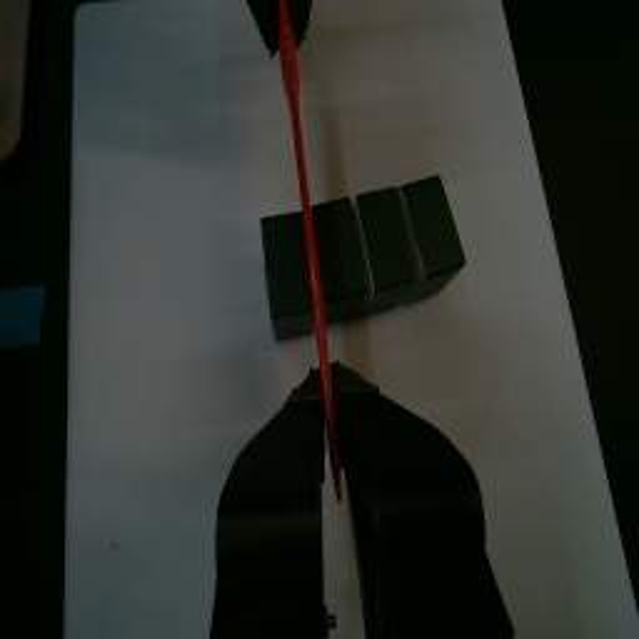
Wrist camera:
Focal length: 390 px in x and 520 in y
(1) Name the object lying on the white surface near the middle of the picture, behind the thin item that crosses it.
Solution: It is a dark green block divided into sections by two thin cuts.
(2) Who's farther from the camera here, the surface at (398, 502) or the surface at (225, 313)?
Solution: It would be the surface at (225, 313).
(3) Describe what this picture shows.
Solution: A black gripper holds a thin red blade-like object over a dark green block with slits in it, on a white board.
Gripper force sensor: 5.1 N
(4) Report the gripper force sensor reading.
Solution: The gripper force sensor reads 5.1 N.
(5) I'd like the distance from the camera to the surface at (193, 353).
Solution: Somewhere near 7.7 in.
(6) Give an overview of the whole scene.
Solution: In a dimly lit scene, a dark green, sectioned block rests on a white board set against a dark background. Black gripper jaws reach in from the bottom, and a thin red object stretches from them over the block to another dark pointed shape at the top. A bit of blue is visible at the left edge.
(7) Less than 5 in from the camera: is that where the point located at (363, 255) is?
Solution: No
